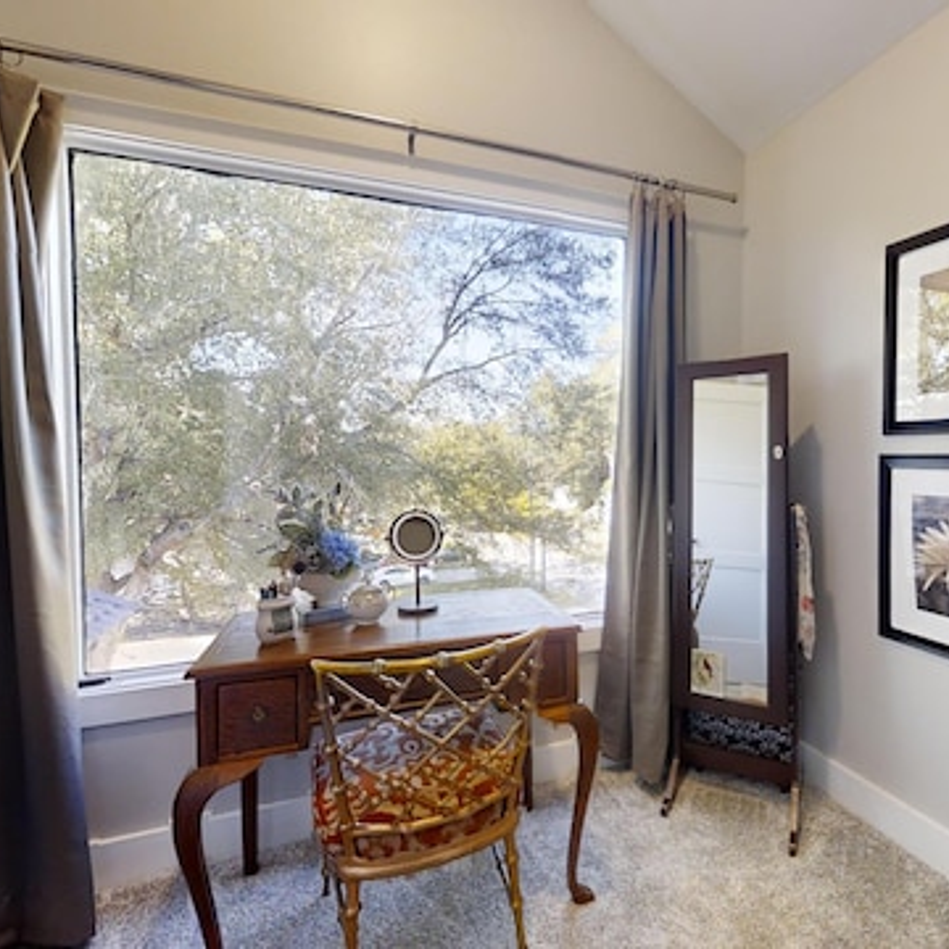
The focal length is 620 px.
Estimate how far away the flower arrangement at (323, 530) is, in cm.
177.0
